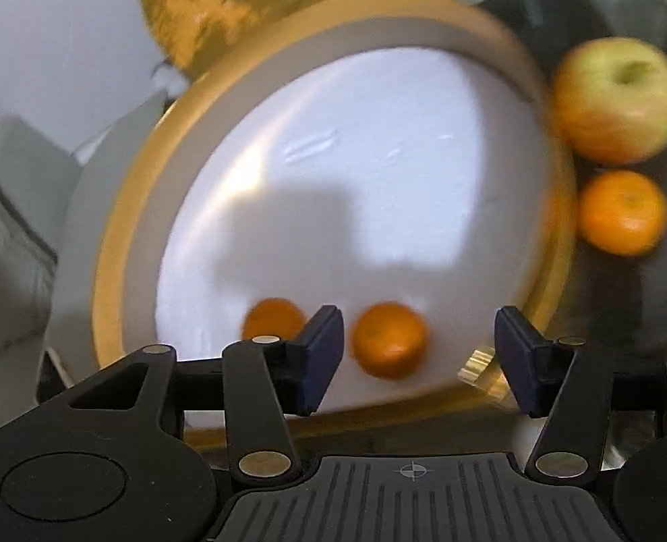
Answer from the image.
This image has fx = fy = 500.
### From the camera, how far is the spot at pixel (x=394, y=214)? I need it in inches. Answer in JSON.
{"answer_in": 13.2}

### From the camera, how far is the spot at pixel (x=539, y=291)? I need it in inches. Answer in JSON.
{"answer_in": 8.9}

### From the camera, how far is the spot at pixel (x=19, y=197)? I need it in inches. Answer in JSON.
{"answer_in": 26.4}

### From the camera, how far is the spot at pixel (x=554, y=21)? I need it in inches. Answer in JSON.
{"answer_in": 16.2}

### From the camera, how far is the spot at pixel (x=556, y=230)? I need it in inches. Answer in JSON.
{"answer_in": 9.0}

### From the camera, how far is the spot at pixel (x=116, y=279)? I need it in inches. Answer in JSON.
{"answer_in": 16.6}

